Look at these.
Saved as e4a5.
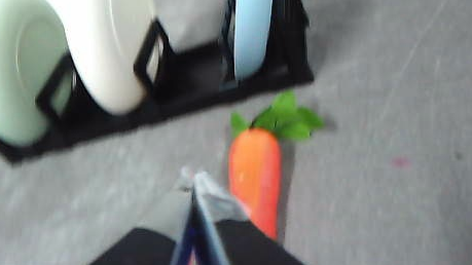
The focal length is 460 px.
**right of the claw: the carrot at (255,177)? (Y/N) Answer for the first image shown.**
Y

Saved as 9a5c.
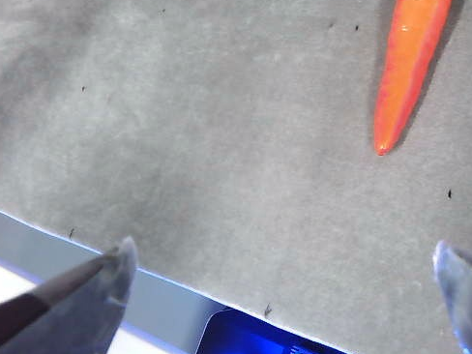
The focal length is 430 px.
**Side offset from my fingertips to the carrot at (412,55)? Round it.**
For the carrot at (412,55): 9 centimetres right.

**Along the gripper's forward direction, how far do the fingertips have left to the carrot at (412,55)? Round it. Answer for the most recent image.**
Roughly 22 centimetres ahead of the tips.

